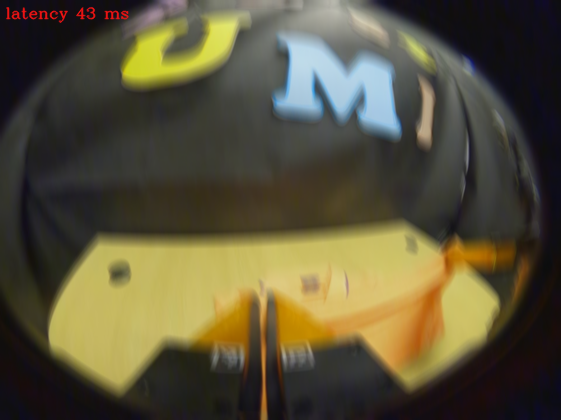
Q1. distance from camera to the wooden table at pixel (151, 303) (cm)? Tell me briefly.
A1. Depth: 24 centimeters.

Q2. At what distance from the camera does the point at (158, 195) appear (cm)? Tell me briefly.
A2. Roughly 38 centimeters from the viewpoint.

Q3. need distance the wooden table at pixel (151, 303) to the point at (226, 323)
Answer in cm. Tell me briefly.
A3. Close to 28 centimeters.

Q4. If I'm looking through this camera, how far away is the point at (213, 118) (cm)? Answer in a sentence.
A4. The point at (213, 118) sits about 35 centimeters away.

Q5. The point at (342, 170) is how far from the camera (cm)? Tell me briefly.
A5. Somewhere near 49 centimeters.

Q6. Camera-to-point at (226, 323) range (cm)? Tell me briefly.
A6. Somewhere near 9 centimeters.

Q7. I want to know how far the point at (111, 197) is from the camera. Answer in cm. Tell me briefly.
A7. 34 centimeters or so.

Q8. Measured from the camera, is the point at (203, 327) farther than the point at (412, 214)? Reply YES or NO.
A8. NO

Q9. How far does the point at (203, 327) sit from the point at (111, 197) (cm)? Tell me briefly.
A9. Roughly 43 centimeters.

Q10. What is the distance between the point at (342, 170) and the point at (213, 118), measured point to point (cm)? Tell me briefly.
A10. Around 36 centimeters, point to point.

